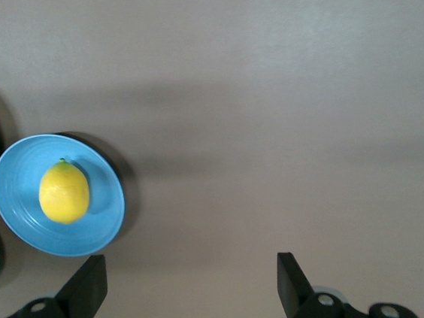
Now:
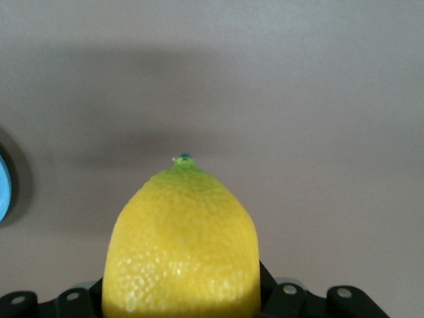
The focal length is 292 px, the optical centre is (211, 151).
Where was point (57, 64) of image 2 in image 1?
[168, 80]
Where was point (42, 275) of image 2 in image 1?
[145, 290]
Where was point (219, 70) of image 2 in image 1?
[321, 70]
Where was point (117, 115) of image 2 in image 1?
[223, 123]
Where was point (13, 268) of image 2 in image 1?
[118, 284]
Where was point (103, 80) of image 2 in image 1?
[210, 91]
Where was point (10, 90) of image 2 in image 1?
[124, 109]
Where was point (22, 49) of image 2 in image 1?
[136, 70]
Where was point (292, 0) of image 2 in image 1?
out of view
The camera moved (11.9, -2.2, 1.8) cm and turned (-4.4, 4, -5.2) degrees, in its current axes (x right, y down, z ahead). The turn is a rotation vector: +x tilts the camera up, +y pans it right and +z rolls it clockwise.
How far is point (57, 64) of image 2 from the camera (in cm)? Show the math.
In image 1: (168, 80)
Lens distortion: small
Without the rotation = (168, 80) rotated by (4.4, -4, 5.2) degrees = (154, 50)
Shift in x = 154 - 57 = 97 px
Pixels from centre = 154 - 211 = -57 px
Depth = (focal length * move right - pixels from centre * move ahead) / shift = (292 * 11.9 - (-57) * 1.8) / 97 = (3474.8 - (-102.6)) / 97 = 3577.4 / 97 = 36.9 cm
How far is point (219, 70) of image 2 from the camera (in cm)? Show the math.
In image 1: (321, 70)
Lens distortion: small
Without the rotation = (321, 70) rotated by (4.4, -4, 5.2) degrees = (308, 57)
Shift in x = 308 - 219 = 89 px
Pixels from centre = 308 - 211 = 97 px
Depth = (focal length * move right - pixels from centre * move ahead) / shift = (292 * 11.9 - 97 * 1.8) / 89 = (3474.8 - 174.6) / 89 = 3300.2 / 89 = 37.1 cm
